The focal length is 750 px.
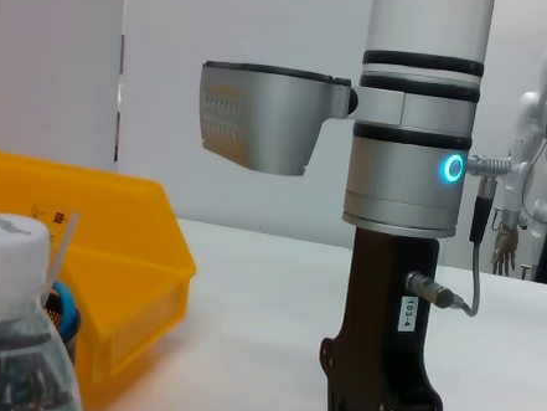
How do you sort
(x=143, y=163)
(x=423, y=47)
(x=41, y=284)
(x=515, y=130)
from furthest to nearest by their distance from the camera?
(x=515, y=130), (x=143, y=163), (x=423, y=47), (x=41, y=284)

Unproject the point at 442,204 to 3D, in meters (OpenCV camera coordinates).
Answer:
(0.077, -0.001, 0.345)

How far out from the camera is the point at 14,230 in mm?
236

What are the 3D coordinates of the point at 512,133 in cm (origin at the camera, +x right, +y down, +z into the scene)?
(77.6, -23.4, 244.0)

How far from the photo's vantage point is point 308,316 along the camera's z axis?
65.4 cm

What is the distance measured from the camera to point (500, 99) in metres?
2.484

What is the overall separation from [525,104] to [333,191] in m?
1.565

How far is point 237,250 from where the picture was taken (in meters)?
0.805

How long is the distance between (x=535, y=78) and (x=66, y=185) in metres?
2.149

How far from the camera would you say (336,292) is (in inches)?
28.31

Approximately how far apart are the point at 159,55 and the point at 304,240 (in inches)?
10.70

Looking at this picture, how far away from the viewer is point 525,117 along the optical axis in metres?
2.255

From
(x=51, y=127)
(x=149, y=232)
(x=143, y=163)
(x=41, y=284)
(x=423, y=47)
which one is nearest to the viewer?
(x=41, y=284)

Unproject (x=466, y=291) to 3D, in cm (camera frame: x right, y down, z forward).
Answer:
(19.8, 8.8, 76.4)

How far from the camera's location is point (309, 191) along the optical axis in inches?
34.68

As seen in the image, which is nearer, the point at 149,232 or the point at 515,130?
the point at 149,232

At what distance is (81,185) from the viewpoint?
565 mm

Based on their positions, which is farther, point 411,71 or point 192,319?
point 192,319

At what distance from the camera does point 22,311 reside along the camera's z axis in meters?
0.239

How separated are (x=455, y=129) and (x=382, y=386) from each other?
0.125 metres

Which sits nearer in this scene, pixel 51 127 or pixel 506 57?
pixel 51 127

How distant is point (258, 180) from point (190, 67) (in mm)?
151

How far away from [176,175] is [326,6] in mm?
263
